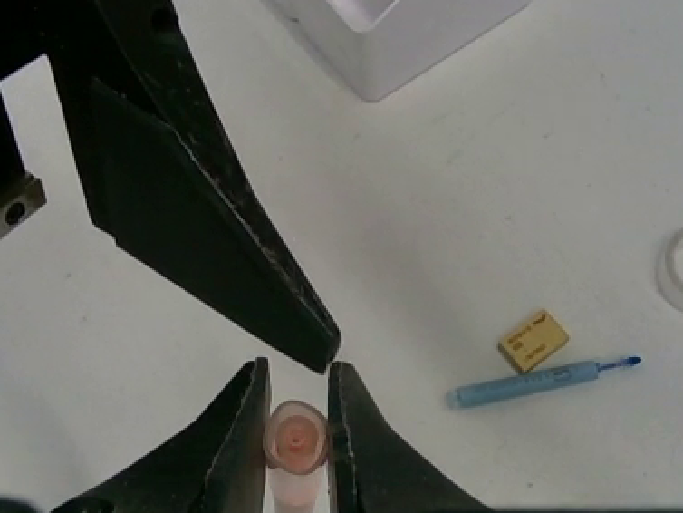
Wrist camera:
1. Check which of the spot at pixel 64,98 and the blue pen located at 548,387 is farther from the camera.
The blue pen located at 548,387.
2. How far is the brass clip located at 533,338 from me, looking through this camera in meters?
0.388 m.
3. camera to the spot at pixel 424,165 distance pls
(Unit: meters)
0.458 m.
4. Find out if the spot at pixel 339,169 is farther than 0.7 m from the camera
No.
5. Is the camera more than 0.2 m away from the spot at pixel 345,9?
Yes.
